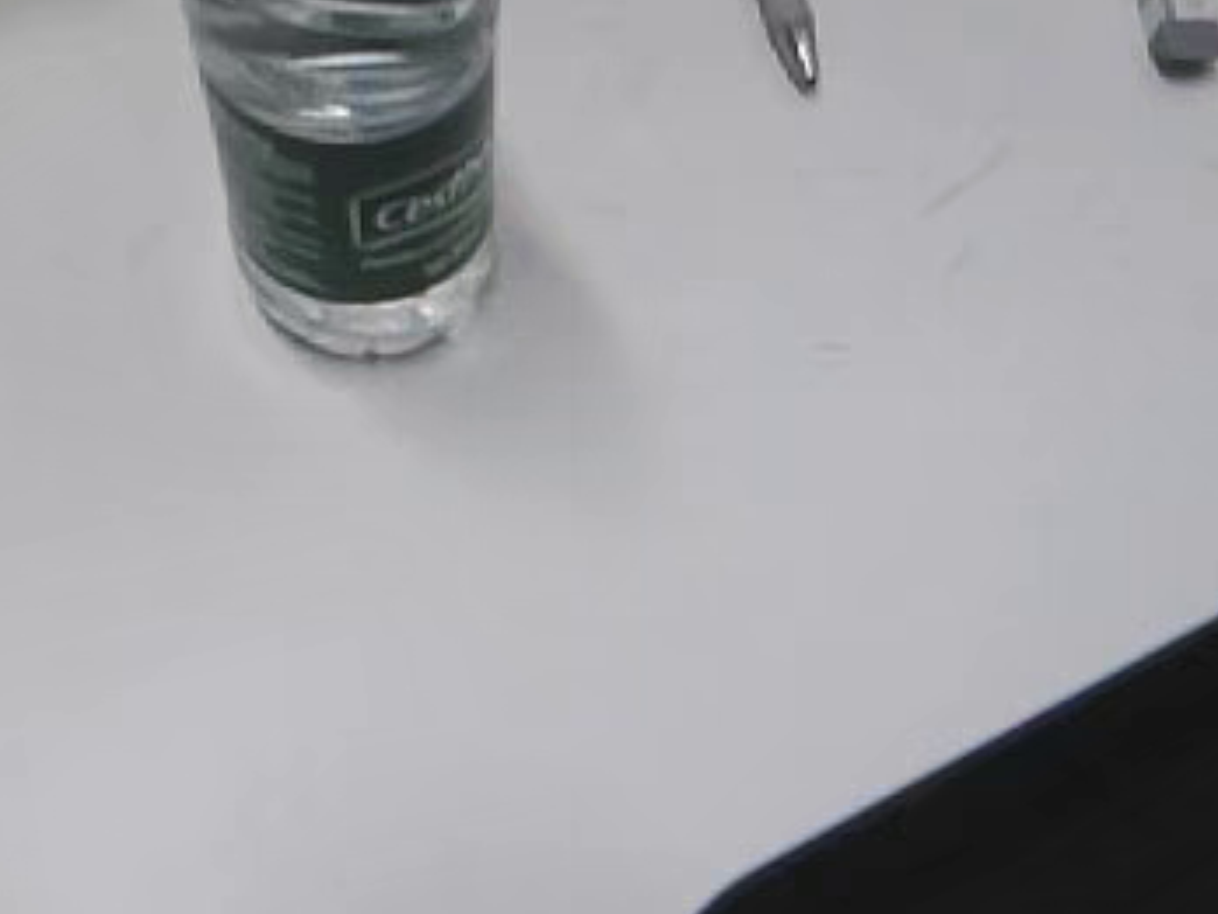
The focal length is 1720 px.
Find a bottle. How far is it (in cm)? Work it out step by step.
Position in the image: (351, 96)
Opposite edges: (204, 96), (495, 96)
Size in the image = 495 - 204 = 291 px
True size ≈ 5.3 cm
Distance from the camera = focal length * true size / size in the image = 1720 * 5.3 / 291 = 31.3 cm
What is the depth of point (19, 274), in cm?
38.9
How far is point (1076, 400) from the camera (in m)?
0.389
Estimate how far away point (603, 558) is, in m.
0.368
